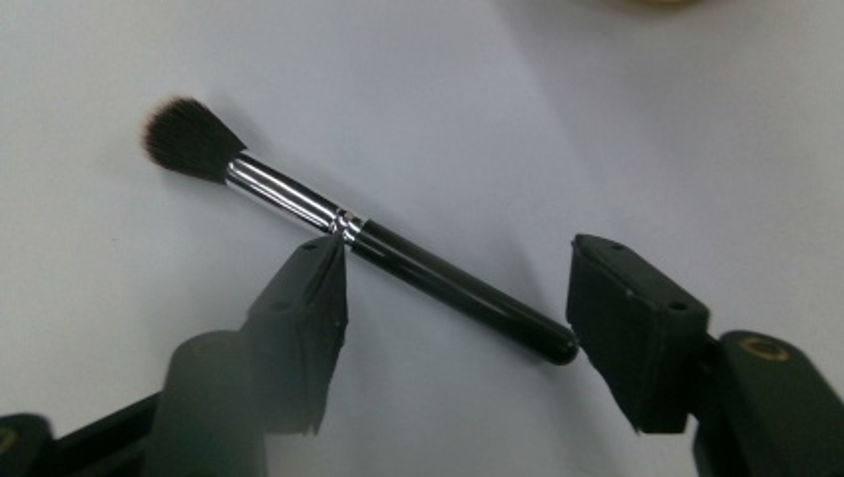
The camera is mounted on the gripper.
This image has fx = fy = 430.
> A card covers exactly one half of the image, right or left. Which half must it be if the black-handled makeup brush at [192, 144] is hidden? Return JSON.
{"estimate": "left"}
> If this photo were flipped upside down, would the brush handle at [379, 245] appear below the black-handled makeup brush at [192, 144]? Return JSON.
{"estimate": "no"}
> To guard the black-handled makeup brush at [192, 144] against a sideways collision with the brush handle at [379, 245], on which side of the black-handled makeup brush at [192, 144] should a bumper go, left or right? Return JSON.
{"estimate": "right"}
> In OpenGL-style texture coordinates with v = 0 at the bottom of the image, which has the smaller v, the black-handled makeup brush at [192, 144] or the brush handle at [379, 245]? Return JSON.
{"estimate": "the brush handle"}
